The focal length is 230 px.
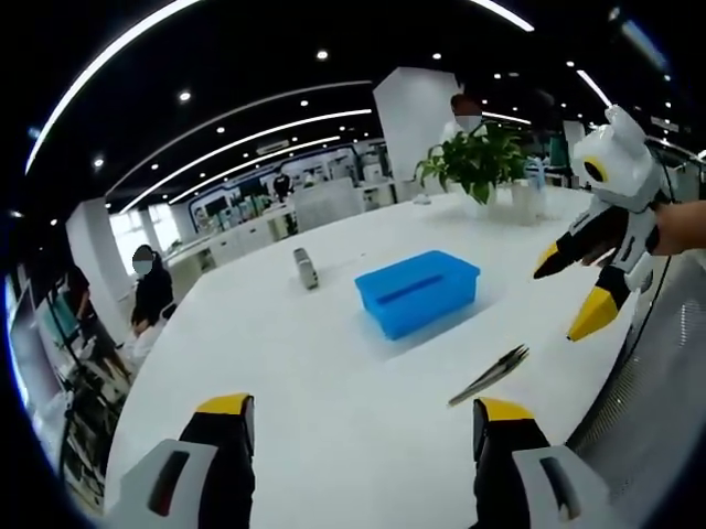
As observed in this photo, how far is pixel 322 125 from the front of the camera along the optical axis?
4199 millimetres

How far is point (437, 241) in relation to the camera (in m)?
0.59

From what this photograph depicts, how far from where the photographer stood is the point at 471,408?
19.3 cm

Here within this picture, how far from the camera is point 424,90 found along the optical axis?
2.24m

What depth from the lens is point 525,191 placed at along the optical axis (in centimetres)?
52.2

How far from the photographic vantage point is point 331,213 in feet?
5.36

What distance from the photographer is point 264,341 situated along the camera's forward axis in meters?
0.38

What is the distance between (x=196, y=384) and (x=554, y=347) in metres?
0.55

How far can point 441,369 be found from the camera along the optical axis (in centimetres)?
24.9

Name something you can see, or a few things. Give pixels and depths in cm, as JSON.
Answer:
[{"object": "white table", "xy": [332, 365], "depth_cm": 29.6}, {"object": "potted plant", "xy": [480, 165], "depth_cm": 58.3}]

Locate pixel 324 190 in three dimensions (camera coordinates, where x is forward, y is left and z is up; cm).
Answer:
(159.7, 29.3, 70.1)

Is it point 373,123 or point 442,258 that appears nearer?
point 442,258

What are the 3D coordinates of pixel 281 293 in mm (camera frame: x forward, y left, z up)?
(531, 197, -21)

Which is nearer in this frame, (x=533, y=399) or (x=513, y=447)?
(x=513, y=447)

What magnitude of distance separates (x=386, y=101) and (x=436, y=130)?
3.678 ft

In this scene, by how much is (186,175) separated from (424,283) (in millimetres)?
6040

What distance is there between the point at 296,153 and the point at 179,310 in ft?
16.80

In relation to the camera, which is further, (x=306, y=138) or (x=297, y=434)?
(x=306, y=138)
